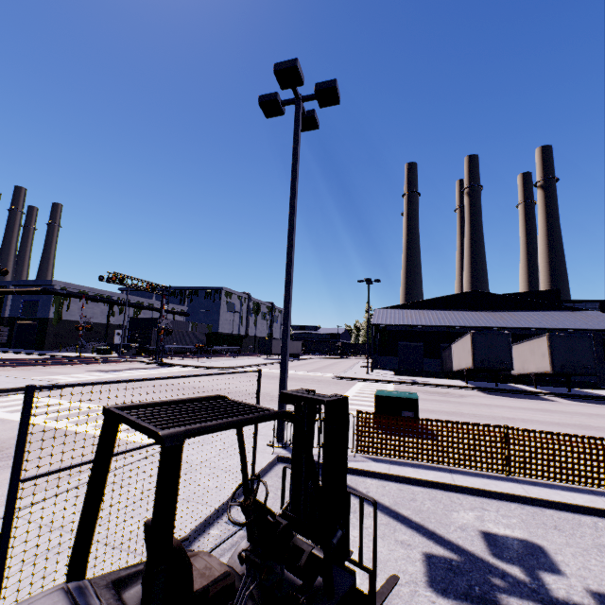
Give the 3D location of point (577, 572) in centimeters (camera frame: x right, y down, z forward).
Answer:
(349, 343, 384)

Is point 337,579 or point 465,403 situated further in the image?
point 465,403

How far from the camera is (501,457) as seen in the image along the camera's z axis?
652 cm

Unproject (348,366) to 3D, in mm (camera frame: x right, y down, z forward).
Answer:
(7251, 10092, 47844)

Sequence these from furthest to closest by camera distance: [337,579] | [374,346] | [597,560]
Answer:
1. [374,346]
2. [597,560]
3. [337,579]

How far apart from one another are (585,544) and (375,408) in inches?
224

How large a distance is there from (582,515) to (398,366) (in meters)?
34.7

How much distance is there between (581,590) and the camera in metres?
3.55

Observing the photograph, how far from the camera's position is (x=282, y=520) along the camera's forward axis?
2.56 metres

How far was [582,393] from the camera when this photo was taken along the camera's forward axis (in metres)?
22.8

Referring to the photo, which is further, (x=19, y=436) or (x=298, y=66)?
(x=298, y=66)

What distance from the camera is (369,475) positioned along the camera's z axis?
6398 millimetres

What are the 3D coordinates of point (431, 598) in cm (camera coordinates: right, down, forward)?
(142, 325, 332)

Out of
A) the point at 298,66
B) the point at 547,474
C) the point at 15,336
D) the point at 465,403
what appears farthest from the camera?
the point at 15,336

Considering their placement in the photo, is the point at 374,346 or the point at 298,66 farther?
the point at 374,346

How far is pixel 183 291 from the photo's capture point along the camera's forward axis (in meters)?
75.2

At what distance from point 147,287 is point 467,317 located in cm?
3578

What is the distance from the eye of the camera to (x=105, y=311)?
54.6 m

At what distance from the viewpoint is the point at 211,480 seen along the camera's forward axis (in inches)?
219

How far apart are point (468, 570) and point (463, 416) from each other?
37.3 ft

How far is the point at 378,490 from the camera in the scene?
19.1 ft

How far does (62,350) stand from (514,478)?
57.4 m

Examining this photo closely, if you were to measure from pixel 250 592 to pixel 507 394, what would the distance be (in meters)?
25.9
